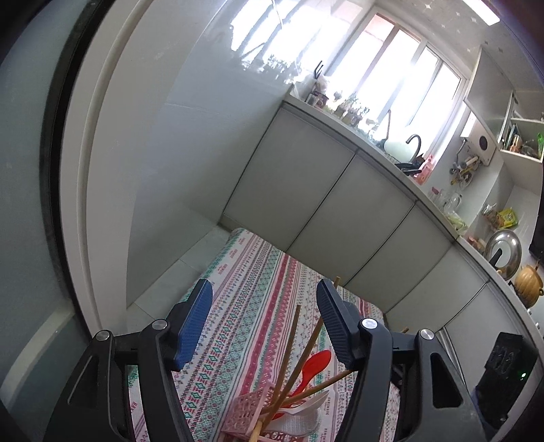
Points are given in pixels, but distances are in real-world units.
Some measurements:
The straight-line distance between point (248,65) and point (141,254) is 55.1 cm.
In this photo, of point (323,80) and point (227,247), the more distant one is point (323,80).
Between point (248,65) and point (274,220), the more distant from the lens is point (274,220).
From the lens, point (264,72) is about 47.7 cm away.
